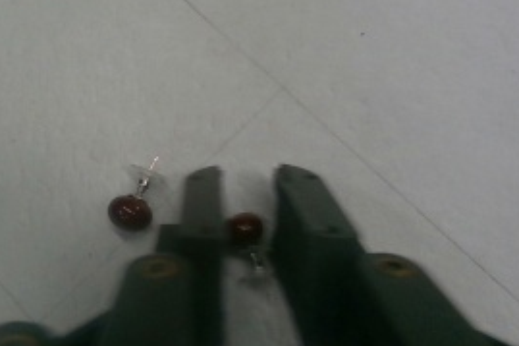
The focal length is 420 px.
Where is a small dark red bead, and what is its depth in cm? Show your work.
Position in the image: (128, 209)
Edges: (109, 213), (151, 213)
Apparent size = 151 − 109 = 42 px
Actual size ≈ 1.1 cm
Distance = focal length × actual size ÷ apparent size = 420 × 1.1 ÷ 42 = 11.0 cm
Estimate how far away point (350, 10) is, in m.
0.127
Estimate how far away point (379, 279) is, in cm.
6.6
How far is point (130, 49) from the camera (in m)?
0.124
